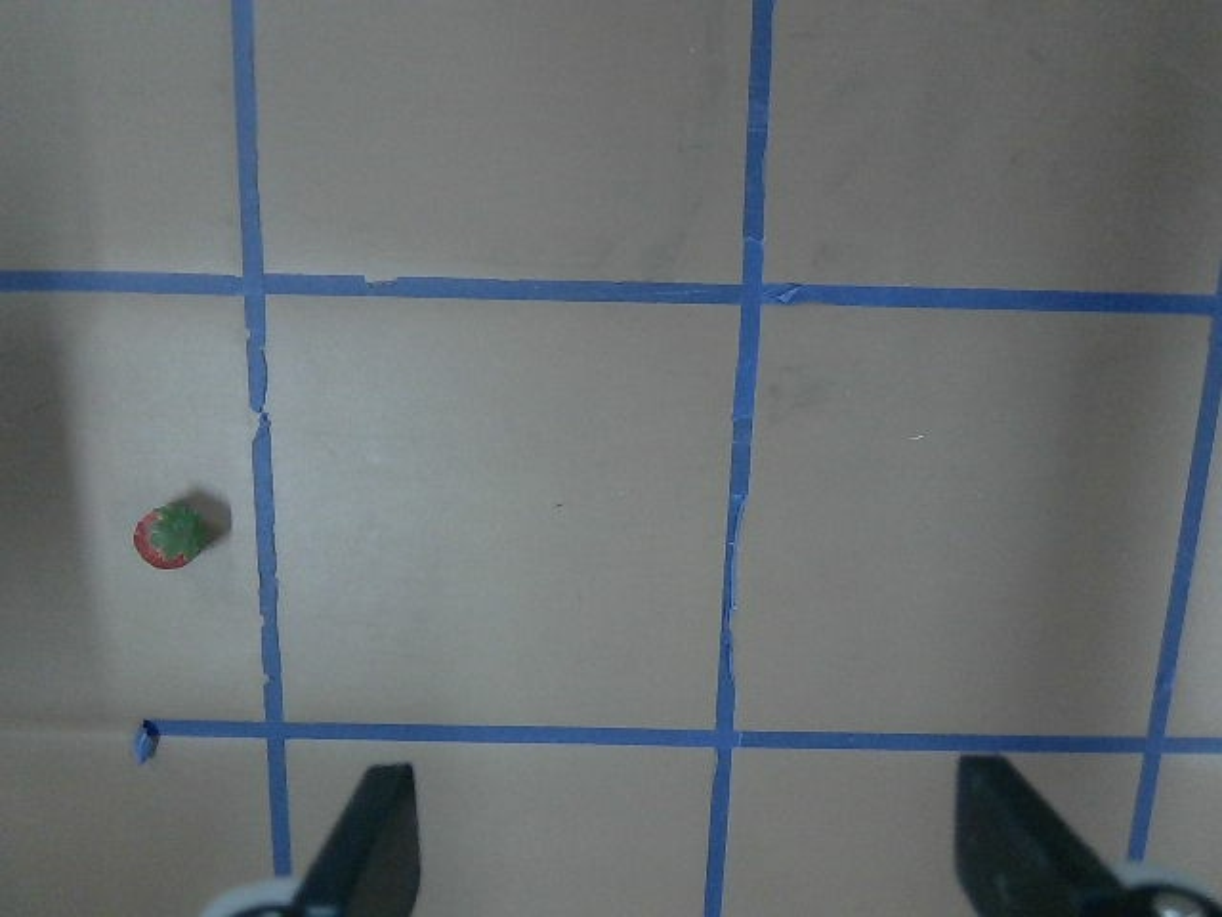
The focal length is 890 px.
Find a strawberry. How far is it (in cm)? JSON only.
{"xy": [172, 533], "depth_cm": 43.0}
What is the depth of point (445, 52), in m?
0.415
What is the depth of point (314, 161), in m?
0.424
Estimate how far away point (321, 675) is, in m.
0.474
